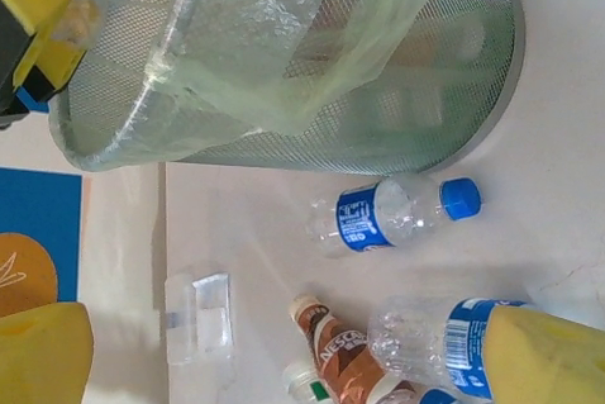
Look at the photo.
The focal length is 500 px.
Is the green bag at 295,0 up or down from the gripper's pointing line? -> For pointing at the green bag at 295,0, the required vertical shift in the gripper frame is up.
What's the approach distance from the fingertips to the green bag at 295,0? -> Counting only the direction the gripper points, the green bag at 295,0 is ahead of the jaw tips by 6.0 inches.
